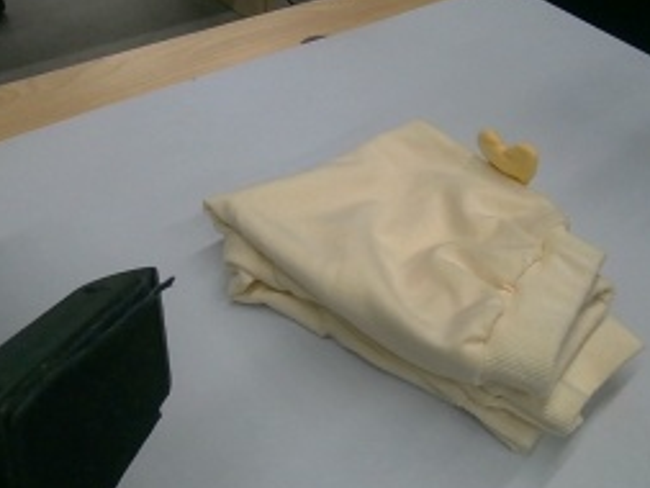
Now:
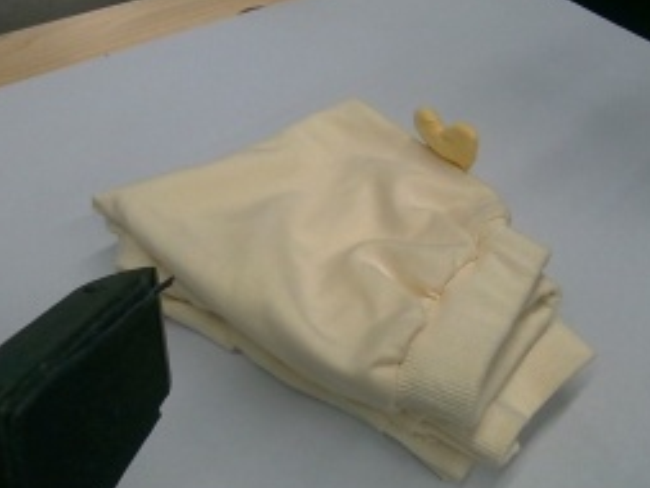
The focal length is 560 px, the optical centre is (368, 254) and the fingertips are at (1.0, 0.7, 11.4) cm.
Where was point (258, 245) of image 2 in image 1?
[352, 244]
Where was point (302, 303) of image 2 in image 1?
[396, 292]
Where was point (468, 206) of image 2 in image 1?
[531, 215]
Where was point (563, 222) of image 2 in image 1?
[608, 233]
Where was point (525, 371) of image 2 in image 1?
[583, 357]
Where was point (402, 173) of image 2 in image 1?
[468, 186]
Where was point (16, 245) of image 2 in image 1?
[133, 242]
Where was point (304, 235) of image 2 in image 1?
[385, 237]
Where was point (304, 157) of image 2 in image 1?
[379, 171]
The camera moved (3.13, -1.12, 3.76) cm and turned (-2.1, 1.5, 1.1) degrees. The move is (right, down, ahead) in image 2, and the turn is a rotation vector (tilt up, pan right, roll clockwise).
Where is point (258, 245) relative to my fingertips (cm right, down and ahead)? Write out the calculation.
Match in image 1: (352, 244)
Lens distortion: small
Corrected for the turn = (352, 244) rotated by (2.1, -1.5, -1.1) degrees = (337, 224)
Shift in x = 337 - 258 = 79 px
Pixels from centre = 337 - 368 = -31 px
Depth = (focal length * move right - pixels from centre * move ahead) / shift = (560 * 3.13 - (-31) * 3.76) / 79 = (1752.8 - (-116.56)) / 79 = 1869.36 / 79 = 23.7 cm
Right of the camera = (x - centre x) * depth / focal length = (258 - 368) * 23.7 / 560 = -4.7 cm
Down from the camera = (y - centre y) * depth / focal length = (245 - 254) * 23.7 / 560 = -0.4 cm
Offset = (right, down, depth) - fingertips = (-4.7, -0.4, 23.7) - (1.0, 0.7, 11.4) = (-5.7, -1.1, 12.3) cm
Between the fingers? no
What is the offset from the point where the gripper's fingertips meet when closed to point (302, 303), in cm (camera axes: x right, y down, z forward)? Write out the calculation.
Match in image 1: (396, 292)
Lens distortion: small
Corrected for the turn = (396, 292) rotated by (2.1, -1.5, -1.1) degrees = (382, 271)
Shift in x = 382 - 302 = 80 px
Pixels from centre = 382 - 368 = 14 px
Depth = (focal length * move right - pixels from centre * move ahead) / shift = (560 * 3.13 - 14 * 3.76) / 80 = (1752.8 - 52.64) / 80 = 1700.16 / 80 = 21.3 cm
Right of the camera = (x - centre x) * depth / focal length = (302 - 368) * 21.3 / 560 = -2.5 cm
Down from the camera = (y - centre y) * depth / focal length = (303 - 254) * 21.3 / 560 = 1.9 cm
Offset = (right, down, depth) - fingertips = (-2.5, 1.9, 21.3) - (1.0, 0.7, 11.4) = (-3.5, 1.2, 9.9) cm
Between the fingers? no
